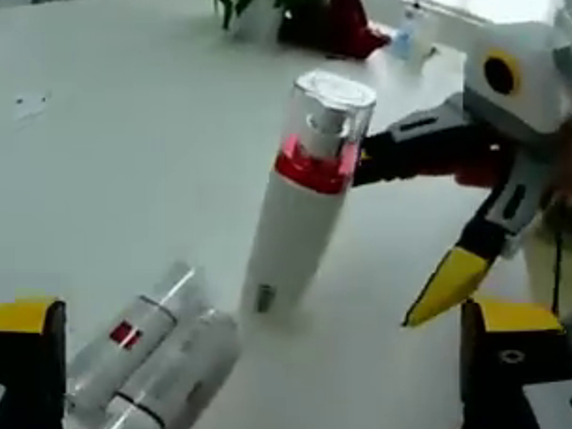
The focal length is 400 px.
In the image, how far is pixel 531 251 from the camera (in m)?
1.837

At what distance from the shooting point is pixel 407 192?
0.461 meters

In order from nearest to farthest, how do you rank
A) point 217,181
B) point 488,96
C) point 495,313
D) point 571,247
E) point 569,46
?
point 495,313 → point 569,46 → point 488,96 → point 217,181 → point 571,247

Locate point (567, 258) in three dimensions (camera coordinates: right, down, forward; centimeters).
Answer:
(155.7, 34.4, 183.1)

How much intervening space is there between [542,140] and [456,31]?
2.196 m

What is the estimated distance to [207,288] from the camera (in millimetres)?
285

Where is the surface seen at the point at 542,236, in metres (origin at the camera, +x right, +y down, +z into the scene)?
(1.467, 0.207, 1.965)

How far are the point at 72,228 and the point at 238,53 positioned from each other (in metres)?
0.597

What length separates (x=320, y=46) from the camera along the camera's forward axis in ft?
3.153

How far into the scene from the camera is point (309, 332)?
0.274 meters

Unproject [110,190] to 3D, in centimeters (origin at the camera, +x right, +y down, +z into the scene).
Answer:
(-16.0, -1.6, 34.1)

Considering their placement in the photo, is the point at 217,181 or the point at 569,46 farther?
the point at 217,181

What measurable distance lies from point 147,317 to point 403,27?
1.329 metres

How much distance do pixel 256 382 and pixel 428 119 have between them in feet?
0.674

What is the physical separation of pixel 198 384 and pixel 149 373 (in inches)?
1.16

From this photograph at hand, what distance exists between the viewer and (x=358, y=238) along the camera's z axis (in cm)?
37.2

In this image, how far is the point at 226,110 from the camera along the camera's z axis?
0.536 meters

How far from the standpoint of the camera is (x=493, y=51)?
0.193 meters

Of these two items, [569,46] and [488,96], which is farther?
[488,96]

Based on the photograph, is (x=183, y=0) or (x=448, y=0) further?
(x=448, y=0)

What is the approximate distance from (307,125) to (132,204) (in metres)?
0.211

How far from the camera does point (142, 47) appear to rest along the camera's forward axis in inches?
26.75

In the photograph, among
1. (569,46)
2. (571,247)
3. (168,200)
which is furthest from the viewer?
(571,247)
